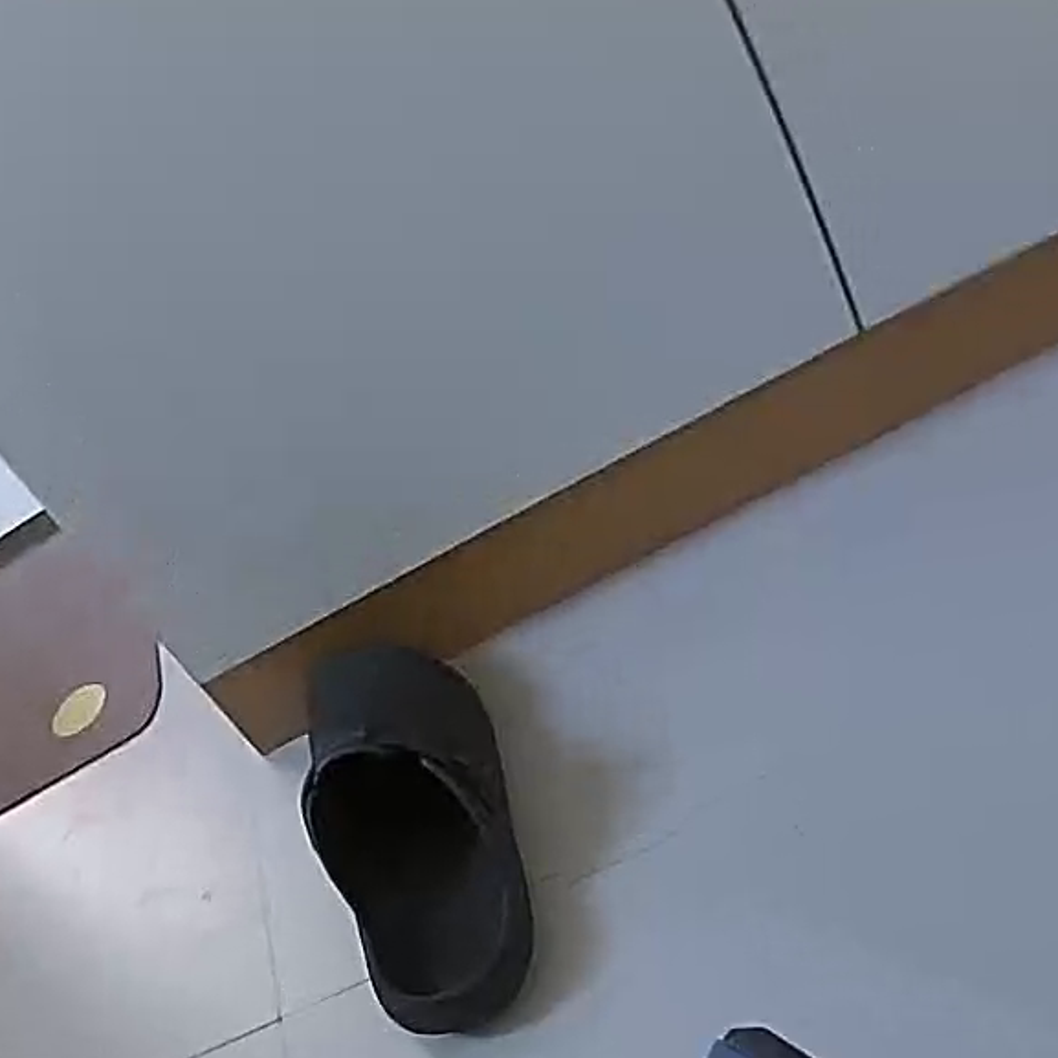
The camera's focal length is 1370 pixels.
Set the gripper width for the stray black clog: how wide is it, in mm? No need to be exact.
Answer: 110 mm
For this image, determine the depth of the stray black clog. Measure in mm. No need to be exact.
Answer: 774 mm
